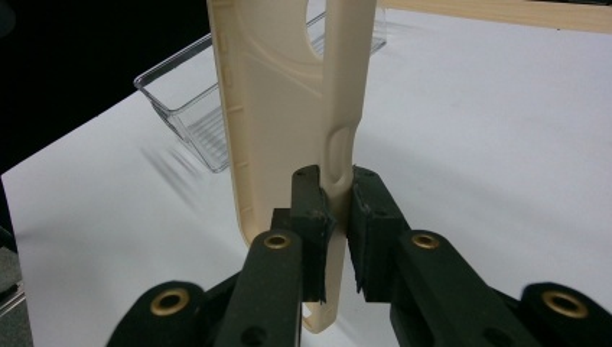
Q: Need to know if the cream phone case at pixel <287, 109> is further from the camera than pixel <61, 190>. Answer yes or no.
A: no
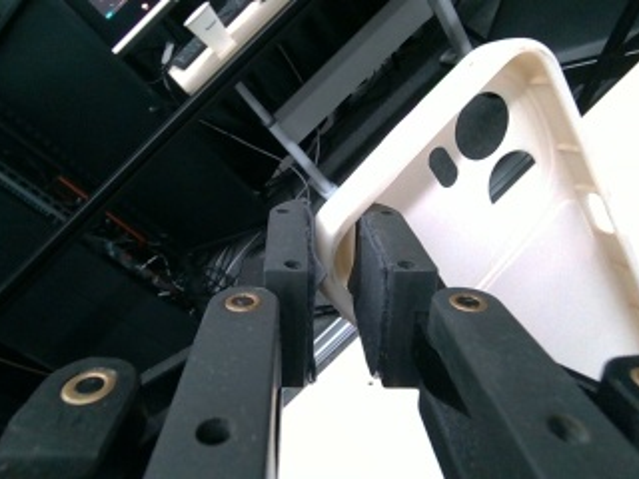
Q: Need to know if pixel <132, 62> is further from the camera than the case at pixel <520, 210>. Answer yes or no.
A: yes
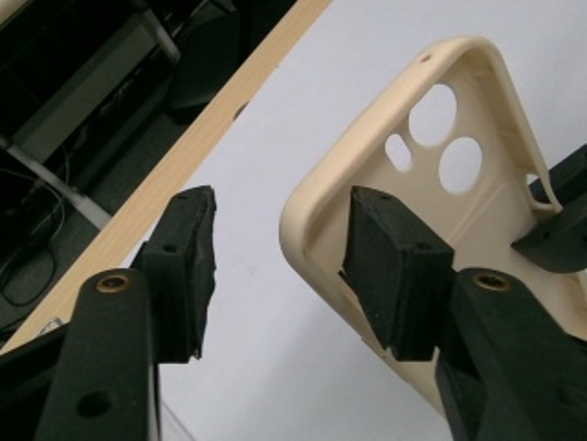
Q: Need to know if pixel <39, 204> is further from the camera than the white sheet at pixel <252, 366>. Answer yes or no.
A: yes
